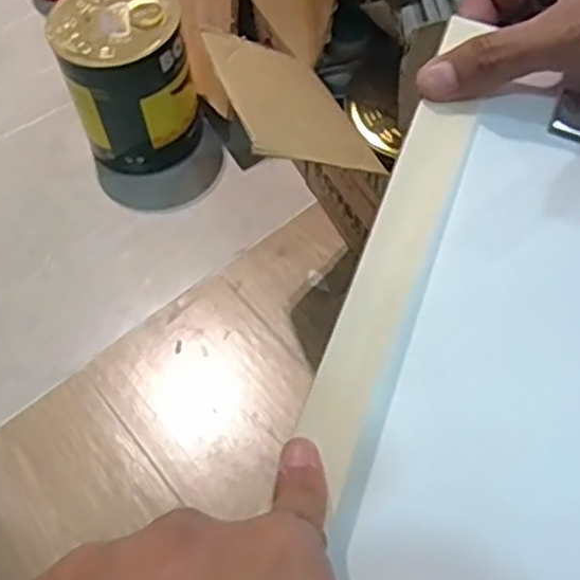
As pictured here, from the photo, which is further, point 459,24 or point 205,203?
point 205,203

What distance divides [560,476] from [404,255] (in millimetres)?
99

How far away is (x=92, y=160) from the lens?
1044mm

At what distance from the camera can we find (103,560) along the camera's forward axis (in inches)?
6.69

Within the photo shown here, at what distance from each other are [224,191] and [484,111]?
2.355 ft

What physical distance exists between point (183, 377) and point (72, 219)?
284 millimetres

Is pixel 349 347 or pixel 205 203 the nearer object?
pixel 349 347

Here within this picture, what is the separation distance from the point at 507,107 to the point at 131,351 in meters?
0.657

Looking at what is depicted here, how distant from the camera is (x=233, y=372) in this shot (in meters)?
0.884

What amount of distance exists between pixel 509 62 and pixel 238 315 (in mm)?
653

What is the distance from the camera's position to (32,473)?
82.8 cm

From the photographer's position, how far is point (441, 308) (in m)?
0.295

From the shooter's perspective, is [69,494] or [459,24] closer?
[459,24]

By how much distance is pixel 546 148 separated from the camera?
0.315 meters

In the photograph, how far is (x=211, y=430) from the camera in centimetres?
84.6

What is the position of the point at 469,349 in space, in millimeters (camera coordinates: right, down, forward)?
(68, 23, 291)

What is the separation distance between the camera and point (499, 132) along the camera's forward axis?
0.317 metres

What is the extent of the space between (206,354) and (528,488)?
63.6 cm

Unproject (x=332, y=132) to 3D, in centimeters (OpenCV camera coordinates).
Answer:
(4.2, -15.4, 73.9)

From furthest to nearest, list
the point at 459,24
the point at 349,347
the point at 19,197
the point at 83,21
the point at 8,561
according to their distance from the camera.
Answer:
1. the point at 19,197
2. the point at 83,21
3. the point at 8,561
4. the point at 459,24
5. the point at 349,347

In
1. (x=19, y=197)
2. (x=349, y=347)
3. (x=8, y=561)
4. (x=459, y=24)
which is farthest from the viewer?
(x=19, y=197)

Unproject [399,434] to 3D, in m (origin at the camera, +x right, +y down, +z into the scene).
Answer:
(0.040, 0.053, 0.281)

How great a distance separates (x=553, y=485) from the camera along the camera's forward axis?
0.912ft
